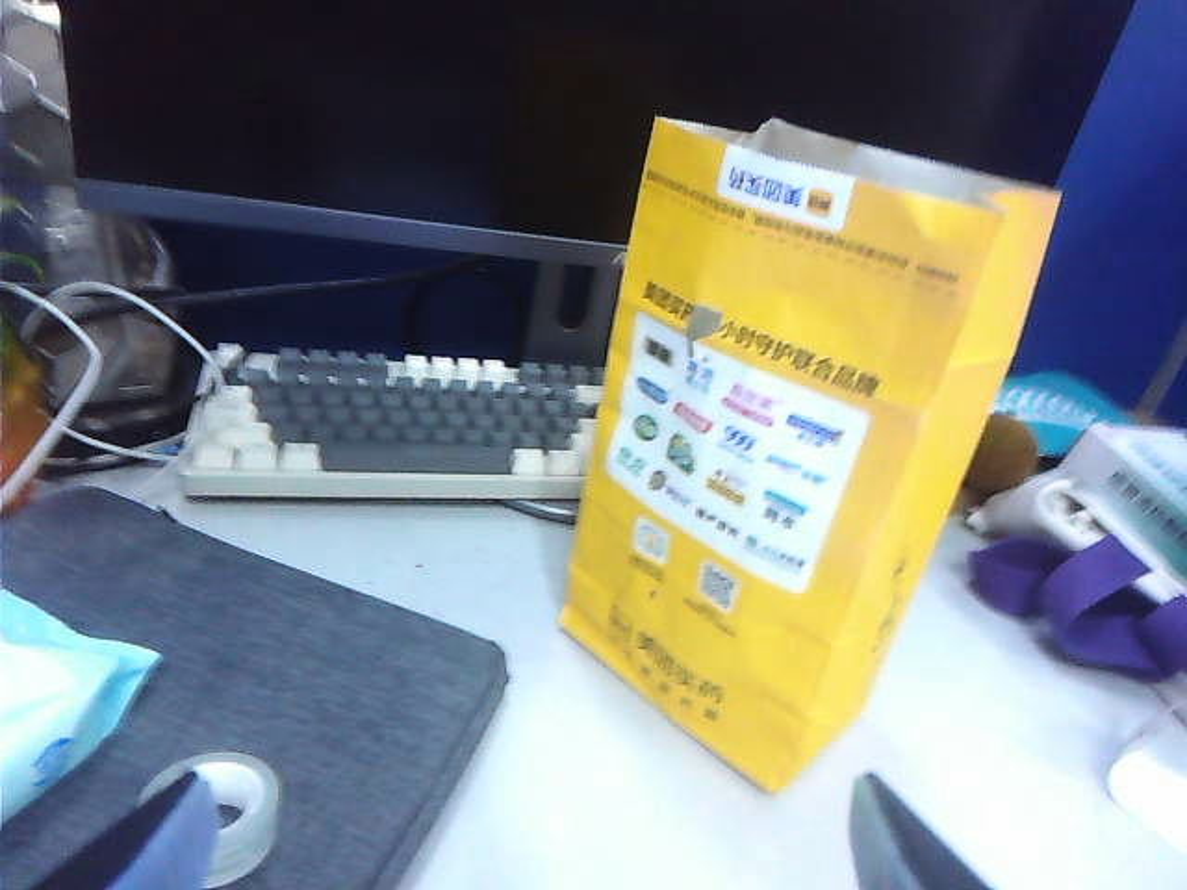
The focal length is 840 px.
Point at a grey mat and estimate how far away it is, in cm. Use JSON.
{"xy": [242, 686], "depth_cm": 37.2}
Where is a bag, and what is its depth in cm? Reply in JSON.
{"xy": [796, 466], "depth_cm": 33.4}
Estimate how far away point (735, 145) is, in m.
0.320
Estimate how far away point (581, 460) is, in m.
0.581
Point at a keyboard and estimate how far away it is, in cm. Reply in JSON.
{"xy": [408, 412], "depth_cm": 57.9}
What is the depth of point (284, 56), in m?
0.432
